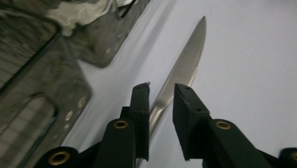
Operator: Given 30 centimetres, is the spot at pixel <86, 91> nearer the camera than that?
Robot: Yes.
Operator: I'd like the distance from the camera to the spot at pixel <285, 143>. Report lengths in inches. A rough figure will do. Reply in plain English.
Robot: The spot at pixel <285, 143> lies at roughly 6 inches from the camera.
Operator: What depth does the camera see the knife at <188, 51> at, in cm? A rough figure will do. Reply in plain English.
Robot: Looking through the camera, the knife at <188, 51> is about 19 centimetres away.
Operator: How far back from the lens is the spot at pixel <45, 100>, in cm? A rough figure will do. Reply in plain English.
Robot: The estimated depth of the spot at pixel <45, 100> from the camera is 10 centimetres.
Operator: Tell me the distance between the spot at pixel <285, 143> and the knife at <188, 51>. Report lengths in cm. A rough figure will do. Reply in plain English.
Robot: The actual distance between the spot at pixel <285, 143> and the knife at <188, 51> is close to 12 centimetres.
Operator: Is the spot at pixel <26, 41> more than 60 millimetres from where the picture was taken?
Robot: Yes.
